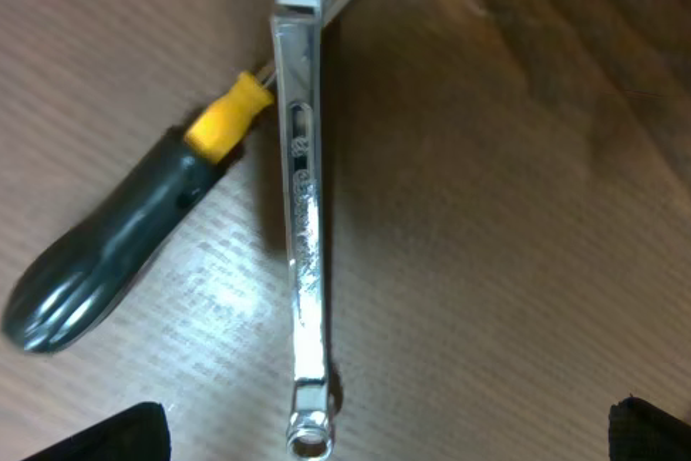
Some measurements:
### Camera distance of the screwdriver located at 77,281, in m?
0.126 metres

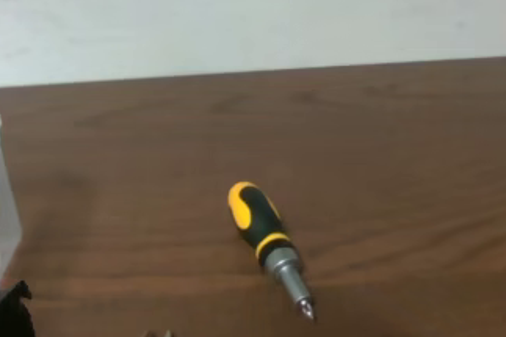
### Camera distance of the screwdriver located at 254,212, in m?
0.351 metres

